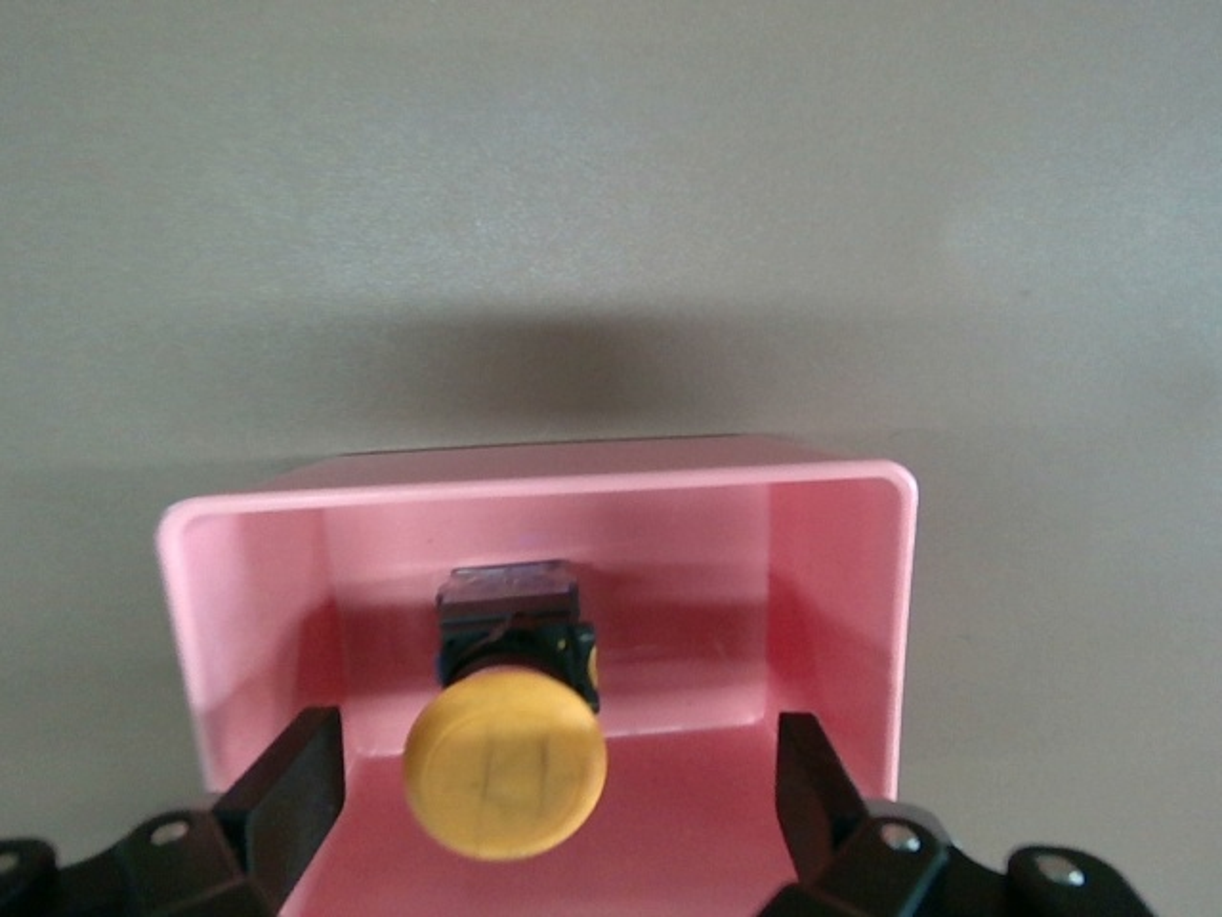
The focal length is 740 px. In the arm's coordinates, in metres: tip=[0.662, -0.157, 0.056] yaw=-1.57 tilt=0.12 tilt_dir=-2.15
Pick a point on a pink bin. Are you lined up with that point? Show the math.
Pink bin: at (745, 562)
Spot straight below the gripper: (567, 730)
Error right in the image ≈ 0.056 m
Error up in the image ≈ 0.019 m
Image right, in the arm's axes = (cos(yaw), sin(yaw)) = (cos(-1.57), sin(-1.57)) = (0.001, -1.000)
Image up, in the arm's axes = (-sin(yaw), cos(yaw)) = (1.000, 0.001)
Move = error right * image right + error up * image up = 0.056 * (0.001, -1.000) + 0.019 * (1.000, 0.001) = (0.019, -0.056) m
New position = tip + move = (0.662, -0.157) + (0.019, -0.056) = (0.681, -0.213) m
Distance to move = sqrt(0.019^2 + (-0.056)^2) = 0.059 m
Lined up (within 0.02 m)? 0.059 >= 0.02, so no
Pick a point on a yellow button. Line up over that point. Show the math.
Yellow button: at (506, 753)
Spot straight below the gripper: (567, 730)
Error right in the image ≈ -0.012 m
Error up in the image ≈ 0.012 m (as if seen from straight overhead; perspective puts the point's pixel below the landing spot)
Image right, in the arm's axes = (cos(yaw), sin(yaw)) = (cos(-1.57), sin(-1.57)) = (0.001, -1.000)
Image up, in the arm's axes = (-sin(yaw), cos(yaw)) = (1.000, 0.001)
Move = error right * image right + error up * image up = -0.012 * (0.001, -1.000) + 0.012 * (1.000, 0.001) = (0.012, 0.012) m
New position = tip + move = (0.662, -0.157) + (0.012, 0.012) = (0.674, -0.145) m
Distance to move = sqrt(0.012^2 + 0.012^2) = 0.017 m
Lined up already (within 0.02 m)? 0.017 < 0.02, so yes
